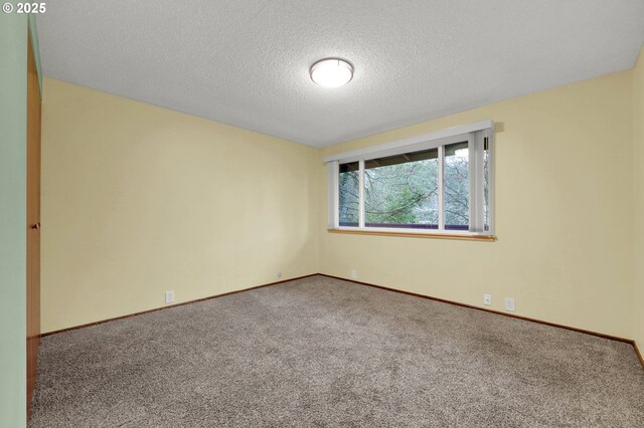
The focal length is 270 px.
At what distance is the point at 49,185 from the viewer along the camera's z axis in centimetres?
246

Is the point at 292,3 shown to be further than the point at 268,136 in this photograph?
No

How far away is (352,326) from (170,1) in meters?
2.85

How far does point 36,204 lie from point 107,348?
4.01 ft

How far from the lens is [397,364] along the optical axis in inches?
78.2

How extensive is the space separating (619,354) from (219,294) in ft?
13.0

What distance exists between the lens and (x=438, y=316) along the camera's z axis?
2906 mm

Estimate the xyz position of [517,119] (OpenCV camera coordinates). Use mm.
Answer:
(2051, -997, 2859)

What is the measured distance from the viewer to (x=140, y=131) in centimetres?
299

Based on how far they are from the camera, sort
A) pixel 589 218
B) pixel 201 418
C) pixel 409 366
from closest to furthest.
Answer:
pixel 201 418, pixel 409 366, pixel 589 218

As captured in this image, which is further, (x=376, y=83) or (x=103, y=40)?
(x=376, y=83)

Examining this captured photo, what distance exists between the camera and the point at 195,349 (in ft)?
7.25

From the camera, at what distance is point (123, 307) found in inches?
112

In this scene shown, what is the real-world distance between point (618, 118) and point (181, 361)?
13.4ft

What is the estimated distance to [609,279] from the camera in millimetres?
2389

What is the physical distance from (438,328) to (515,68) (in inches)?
95.0

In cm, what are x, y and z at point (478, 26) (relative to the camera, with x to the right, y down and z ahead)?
(104, -125, 181)

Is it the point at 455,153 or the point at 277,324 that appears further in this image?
the point at 455,153

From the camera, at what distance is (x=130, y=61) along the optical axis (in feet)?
7.34

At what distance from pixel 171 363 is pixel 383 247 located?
115 inches

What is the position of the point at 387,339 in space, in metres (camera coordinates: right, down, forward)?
(0.58, 1.10, 2.40)

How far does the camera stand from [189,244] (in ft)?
11.0

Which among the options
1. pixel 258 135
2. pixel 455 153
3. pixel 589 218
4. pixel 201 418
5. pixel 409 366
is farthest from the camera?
pixel 258 135
